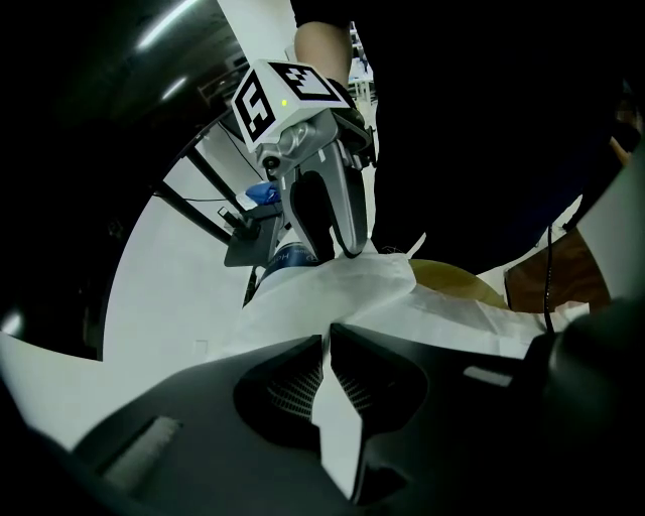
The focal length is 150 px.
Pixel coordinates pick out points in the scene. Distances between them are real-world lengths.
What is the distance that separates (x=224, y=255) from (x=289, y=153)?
100.2 centimetres

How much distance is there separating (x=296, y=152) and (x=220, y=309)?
1065mm

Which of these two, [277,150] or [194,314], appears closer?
[277,150]

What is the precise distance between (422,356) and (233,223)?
0.644 meters

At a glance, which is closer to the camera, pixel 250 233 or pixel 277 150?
pixel 277 150

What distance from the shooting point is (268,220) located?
598 millimetres

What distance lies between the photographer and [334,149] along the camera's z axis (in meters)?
0.100

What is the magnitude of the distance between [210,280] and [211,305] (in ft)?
0.509

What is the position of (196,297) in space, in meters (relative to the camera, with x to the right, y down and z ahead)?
(-0.722, 0.247, 0.684)

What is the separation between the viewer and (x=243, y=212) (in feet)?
2.021

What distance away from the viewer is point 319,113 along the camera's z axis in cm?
9.0

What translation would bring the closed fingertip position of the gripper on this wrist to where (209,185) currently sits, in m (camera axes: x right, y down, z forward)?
(-0.721, -0.472, 0.648)

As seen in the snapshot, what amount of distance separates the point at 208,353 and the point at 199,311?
0.273 metres

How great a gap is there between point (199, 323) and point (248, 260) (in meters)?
0.582

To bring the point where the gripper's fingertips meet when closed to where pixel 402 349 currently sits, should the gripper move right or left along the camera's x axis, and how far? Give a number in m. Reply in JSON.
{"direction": "right", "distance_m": 0.028}

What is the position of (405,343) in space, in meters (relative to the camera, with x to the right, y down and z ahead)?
(0.041, 0.045, 0.065)

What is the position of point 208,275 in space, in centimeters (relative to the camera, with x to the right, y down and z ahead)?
(-69.8, 13.1, 77.4)

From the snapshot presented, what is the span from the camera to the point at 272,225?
58.4cm

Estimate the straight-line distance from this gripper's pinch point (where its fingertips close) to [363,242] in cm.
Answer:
6.8

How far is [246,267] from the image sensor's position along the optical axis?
108.3 centimetres

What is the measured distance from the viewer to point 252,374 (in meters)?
0.048

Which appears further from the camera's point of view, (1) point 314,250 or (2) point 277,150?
(1) point 314,250

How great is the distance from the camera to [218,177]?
554 mm

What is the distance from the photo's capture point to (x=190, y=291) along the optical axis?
2.159ft

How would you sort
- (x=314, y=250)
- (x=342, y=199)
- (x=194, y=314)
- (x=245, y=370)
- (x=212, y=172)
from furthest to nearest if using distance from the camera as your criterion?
1. (x=194, y=314)
2. (x=212, y=172)
3. (x=314, y=250)
4. (x=342, y=199)
5. (x=245, y=370)

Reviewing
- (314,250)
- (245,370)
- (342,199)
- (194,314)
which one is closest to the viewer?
(245,370)

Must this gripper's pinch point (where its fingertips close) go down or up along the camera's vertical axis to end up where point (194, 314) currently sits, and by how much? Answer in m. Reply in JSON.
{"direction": "down", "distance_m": 0.286}
